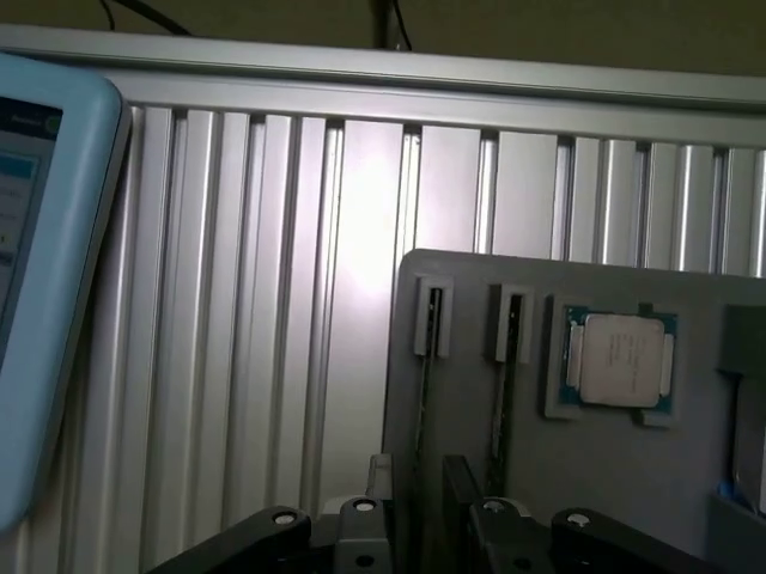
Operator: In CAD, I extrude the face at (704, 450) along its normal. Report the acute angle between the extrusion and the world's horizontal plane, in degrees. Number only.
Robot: 89
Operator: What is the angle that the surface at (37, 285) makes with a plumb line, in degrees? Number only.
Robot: 88
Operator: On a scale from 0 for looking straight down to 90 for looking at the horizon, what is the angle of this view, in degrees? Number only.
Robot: 1
